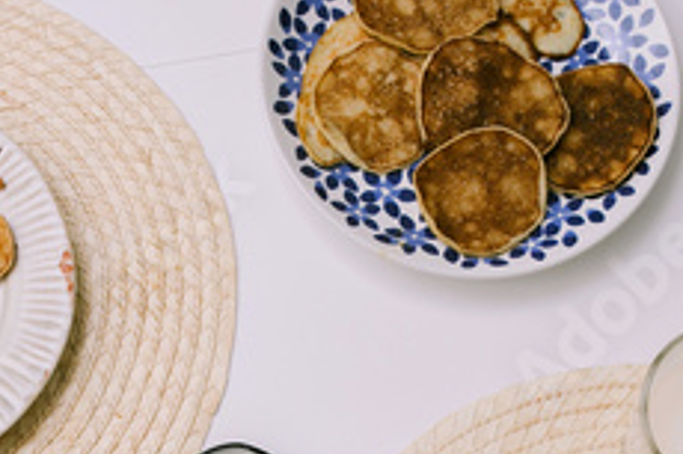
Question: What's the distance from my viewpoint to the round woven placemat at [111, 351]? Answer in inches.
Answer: 38.3

